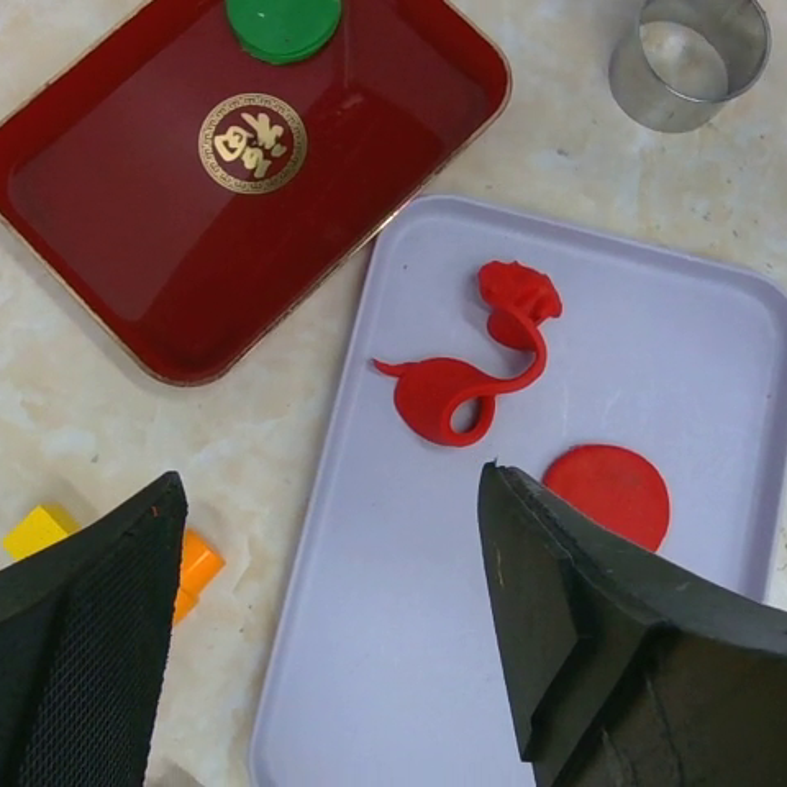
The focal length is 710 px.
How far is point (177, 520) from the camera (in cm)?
13.5
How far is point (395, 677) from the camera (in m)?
0.332
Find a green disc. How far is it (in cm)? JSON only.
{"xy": [271, 31], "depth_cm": 36.8}
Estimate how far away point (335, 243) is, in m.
0.360
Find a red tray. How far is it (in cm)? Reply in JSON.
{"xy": [189, 212], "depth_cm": 36.1}
